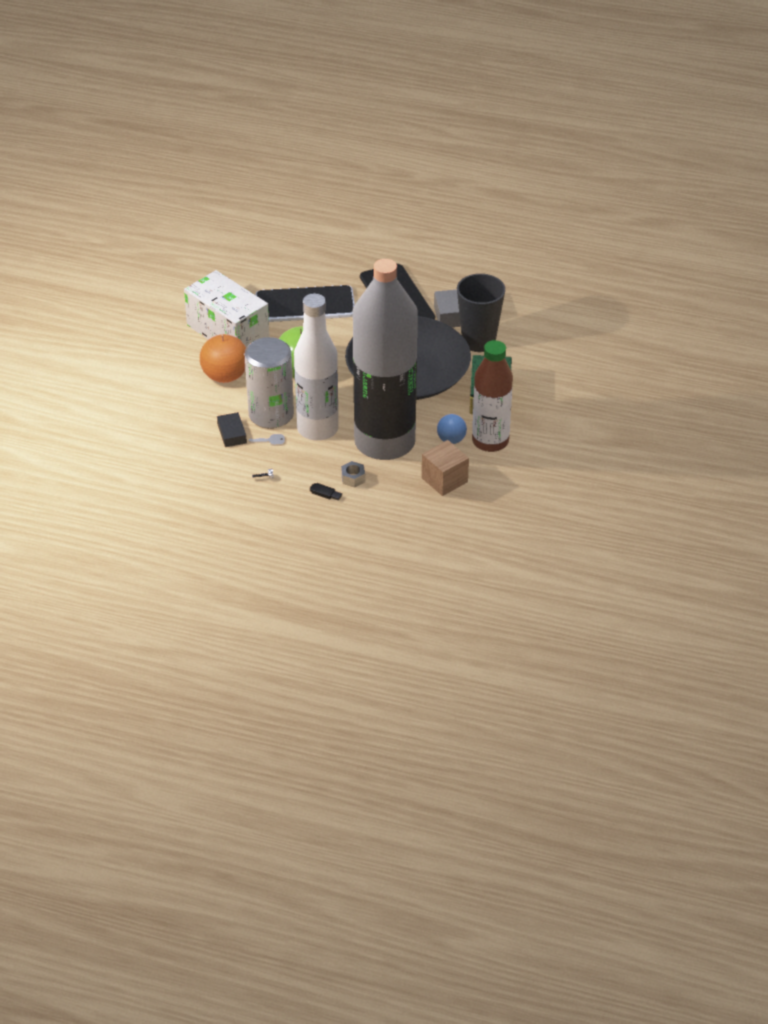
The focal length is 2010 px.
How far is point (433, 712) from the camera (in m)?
2.518
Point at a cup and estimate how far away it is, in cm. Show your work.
Location: (480, 308)
Opposite edges: (481, 273), (481, 351)
Span in the image = 351 - 273 = 78 px
True span ≈ 11.6 cm
Depth = focal length × true span / span in the image = 2010 × 11.6 / 78 = 298.9 cm
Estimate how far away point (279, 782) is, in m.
2.439
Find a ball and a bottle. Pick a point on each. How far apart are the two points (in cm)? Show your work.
Ball: at (451, 428), depth ≈ 284.0 cm
Bottle: at (385, 367), depth ≈ 272.6 cm
Difference across the image ≈ 12.2 cm
Depth difference = 284.0 - 272.6 = 11.4 cm
Distance = √(difference across the image² + depth difference²) = √(12.2² + 11.4²) = 16.7 cm
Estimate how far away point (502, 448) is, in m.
2.862
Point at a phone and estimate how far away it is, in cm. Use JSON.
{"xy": [291, 302], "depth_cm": 308.7}
